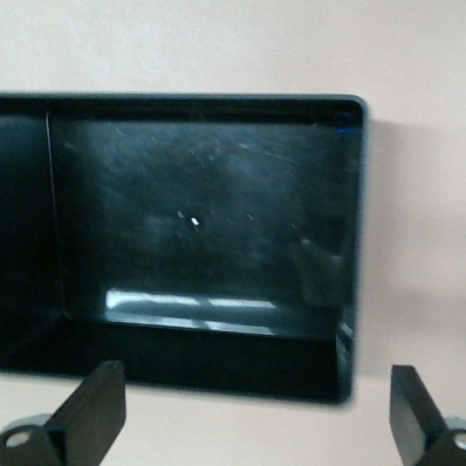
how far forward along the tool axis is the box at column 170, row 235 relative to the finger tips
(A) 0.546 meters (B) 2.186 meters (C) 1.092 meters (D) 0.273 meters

D

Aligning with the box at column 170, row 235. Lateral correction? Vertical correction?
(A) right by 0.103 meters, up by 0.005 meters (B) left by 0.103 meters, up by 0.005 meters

B

